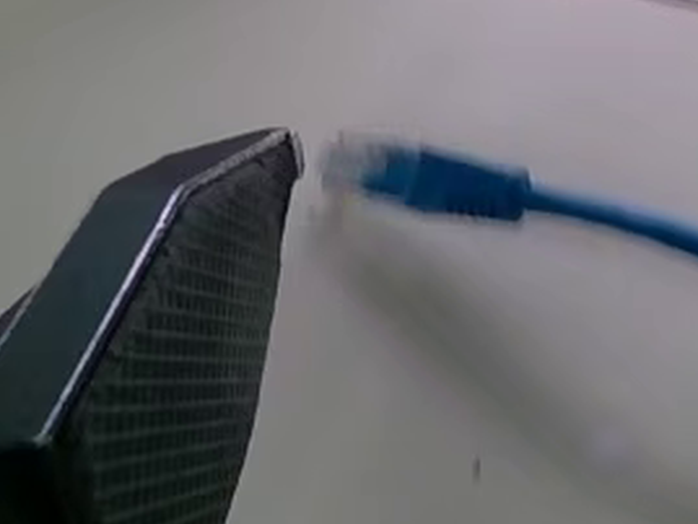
The estimated depth of the spot at (141, 239) from the camera is 74 millimetres.
The estimated depth of the spot at (538, 520) from the camera is 146 millimetres.
The estimated depth of the spot at (582, 434) from the camera is 152 millimetres.
The estimated depth of the spot at (585, 1) from the camera is 210 millimetres.
The estimated depth of the spot at (538, 268) from the camera is 169 millimetres.
The estimated depth of the spot at (543, 374) from the camera is 159 millimetres.
The spot at (460, 229) is at a depth of 175 millimetres.
